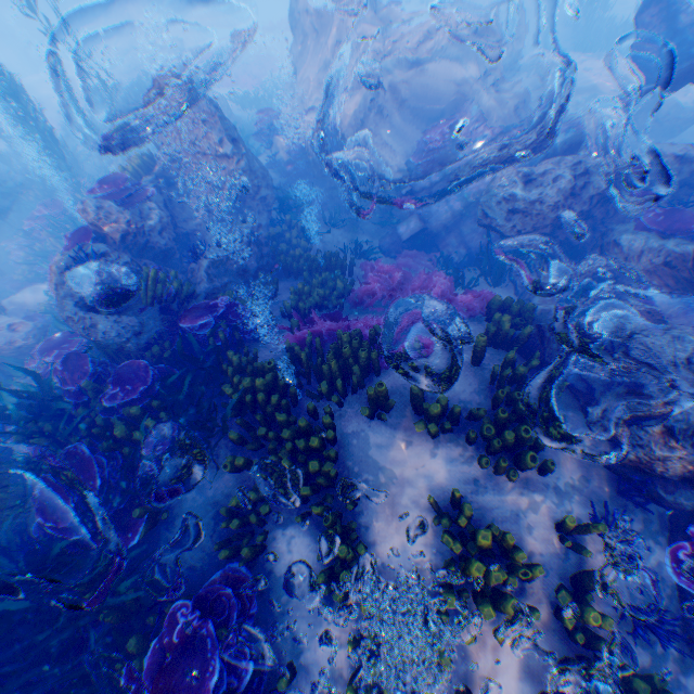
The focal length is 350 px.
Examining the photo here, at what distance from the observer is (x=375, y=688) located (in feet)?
13.0

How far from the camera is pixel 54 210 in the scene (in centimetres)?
1327

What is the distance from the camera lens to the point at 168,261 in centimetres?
919

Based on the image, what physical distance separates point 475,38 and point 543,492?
13.8 meters

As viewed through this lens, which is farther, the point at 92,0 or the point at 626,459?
the point at 92,0

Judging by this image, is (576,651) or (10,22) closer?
(576,651)

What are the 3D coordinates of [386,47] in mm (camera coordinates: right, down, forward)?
(1515, -11476, 13281)

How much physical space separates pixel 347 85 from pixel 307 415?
13841 mm

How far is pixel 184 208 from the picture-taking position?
10570 millimetres

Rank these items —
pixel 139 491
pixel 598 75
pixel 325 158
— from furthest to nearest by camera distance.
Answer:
pixel 598 75, pixel 325 158, pixel 139 491

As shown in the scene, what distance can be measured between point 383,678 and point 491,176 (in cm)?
1139

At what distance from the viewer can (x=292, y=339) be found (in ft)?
22.4

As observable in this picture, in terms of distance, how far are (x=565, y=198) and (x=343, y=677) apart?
973 centimetres

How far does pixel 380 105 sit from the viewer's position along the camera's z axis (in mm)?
12047

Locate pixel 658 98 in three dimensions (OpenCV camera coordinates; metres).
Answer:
(7.97, -6.37, 8.88)

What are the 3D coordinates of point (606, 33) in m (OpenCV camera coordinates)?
(15.47, -18.70, 20.67)

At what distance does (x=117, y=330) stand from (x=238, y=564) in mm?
4725

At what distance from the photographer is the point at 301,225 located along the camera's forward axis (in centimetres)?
1130

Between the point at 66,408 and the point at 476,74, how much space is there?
1492 cm

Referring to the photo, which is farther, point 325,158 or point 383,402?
point 325,158

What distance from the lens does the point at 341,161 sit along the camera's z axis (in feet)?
40.8

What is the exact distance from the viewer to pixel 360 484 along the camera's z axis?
5047mm

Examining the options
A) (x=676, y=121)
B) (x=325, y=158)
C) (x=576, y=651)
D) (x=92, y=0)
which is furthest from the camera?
(x=92, y=0)
